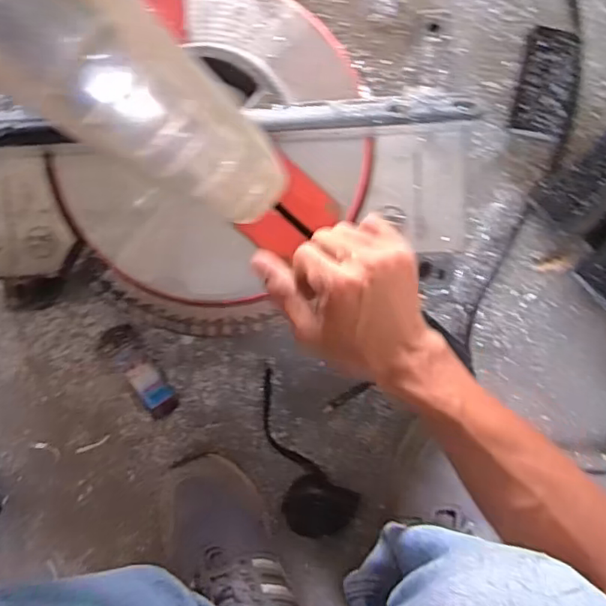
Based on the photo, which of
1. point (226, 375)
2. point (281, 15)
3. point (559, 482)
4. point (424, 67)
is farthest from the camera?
point (226, 375)

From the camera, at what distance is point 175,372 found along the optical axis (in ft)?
1.909

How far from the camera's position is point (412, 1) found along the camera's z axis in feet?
1.749

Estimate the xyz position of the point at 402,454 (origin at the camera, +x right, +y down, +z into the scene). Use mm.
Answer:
(104, 158, 592)

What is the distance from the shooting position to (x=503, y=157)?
55.0 cm

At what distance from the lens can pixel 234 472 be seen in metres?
0.577

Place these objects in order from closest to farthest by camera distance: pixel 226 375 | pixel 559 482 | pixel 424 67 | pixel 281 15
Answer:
pixel 559 482 < pixel 281 15 < pixel 424 67 < pixel 226 375

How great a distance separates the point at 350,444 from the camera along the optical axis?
596mm

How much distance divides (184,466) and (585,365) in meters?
0.418

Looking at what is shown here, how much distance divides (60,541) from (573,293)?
59.8 cm

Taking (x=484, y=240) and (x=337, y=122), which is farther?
(x=484, y=240)

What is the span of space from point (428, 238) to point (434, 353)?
0.427ft

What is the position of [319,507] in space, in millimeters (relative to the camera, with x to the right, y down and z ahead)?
(17, 211, 585)

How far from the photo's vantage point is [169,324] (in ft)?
1.733

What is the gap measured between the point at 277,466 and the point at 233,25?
1.396 ft

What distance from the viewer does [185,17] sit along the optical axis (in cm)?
46.6

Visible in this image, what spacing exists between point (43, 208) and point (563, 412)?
0.541 meters

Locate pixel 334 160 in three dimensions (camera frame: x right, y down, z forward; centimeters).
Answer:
(2.7, -12.2, 48.3)

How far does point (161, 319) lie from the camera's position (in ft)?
1.728

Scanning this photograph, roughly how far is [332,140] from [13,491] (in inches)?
19.25

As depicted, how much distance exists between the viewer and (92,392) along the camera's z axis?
59.1 centimetres

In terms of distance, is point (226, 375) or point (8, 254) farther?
point (226, 375)
